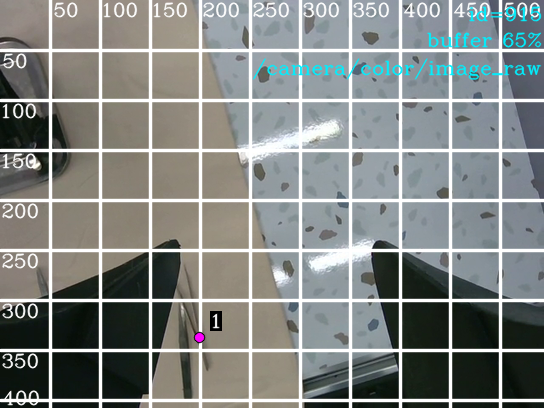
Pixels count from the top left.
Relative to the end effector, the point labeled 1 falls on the left.
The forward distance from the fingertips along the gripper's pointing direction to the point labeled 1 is 5.4 centimetres.
